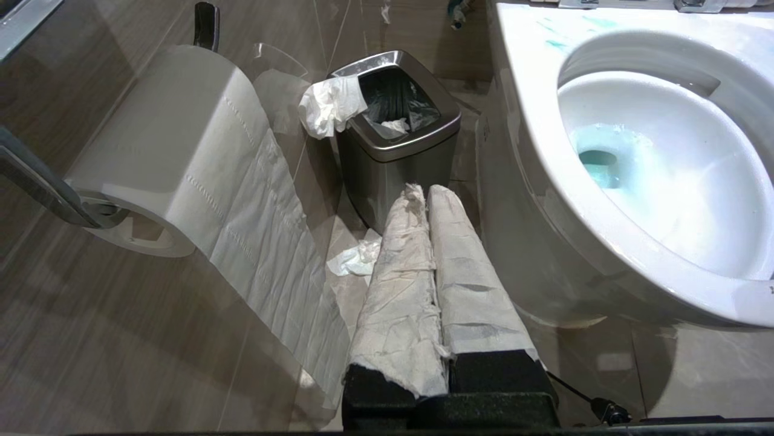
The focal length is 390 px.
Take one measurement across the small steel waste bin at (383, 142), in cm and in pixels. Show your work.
True size ≈ 21.7 cm
Opposite edges: (338, 151), (459, 128)
Apparent size = sqrt((459 - 338)^2 + (151 - 128)^2) = 123 px
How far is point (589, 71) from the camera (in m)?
0.590
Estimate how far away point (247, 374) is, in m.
0.504
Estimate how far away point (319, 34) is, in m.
0.663
